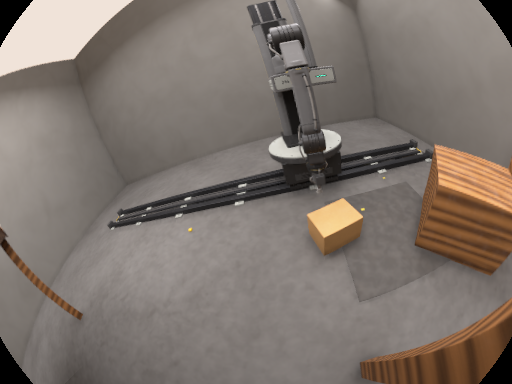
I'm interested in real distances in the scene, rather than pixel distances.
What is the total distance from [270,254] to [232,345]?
0.40 m

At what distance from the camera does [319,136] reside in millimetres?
492

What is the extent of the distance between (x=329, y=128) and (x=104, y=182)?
10.469 feet

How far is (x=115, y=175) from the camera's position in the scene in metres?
2.25

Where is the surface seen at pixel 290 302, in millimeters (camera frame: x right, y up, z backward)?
(118, -379, -519)

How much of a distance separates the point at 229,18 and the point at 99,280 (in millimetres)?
2636

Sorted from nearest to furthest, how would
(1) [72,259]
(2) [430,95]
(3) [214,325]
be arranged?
(3) [214,325], (2) [430,95], (1) [72,259]

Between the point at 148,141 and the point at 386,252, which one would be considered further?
the point at 148,141

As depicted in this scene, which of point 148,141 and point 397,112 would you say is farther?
point 148,141

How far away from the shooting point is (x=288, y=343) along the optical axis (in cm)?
39.9

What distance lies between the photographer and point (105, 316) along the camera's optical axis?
1.813 ft

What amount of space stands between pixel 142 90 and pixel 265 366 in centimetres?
265.9

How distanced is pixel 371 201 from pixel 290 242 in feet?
1.52

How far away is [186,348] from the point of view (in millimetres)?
431

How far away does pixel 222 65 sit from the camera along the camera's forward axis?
1.55m

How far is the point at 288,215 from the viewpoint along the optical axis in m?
0.88

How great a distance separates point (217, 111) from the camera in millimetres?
1854

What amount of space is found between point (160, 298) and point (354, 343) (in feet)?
2.63

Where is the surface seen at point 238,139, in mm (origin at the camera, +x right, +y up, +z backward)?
(-209, 626, -2046)

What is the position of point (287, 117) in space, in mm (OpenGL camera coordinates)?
(192, 455, -1007)

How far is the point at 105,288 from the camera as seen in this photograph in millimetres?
729

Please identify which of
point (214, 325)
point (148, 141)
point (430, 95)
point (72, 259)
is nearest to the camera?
point (214, 325)

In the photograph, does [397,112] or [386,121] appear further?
[386,121]
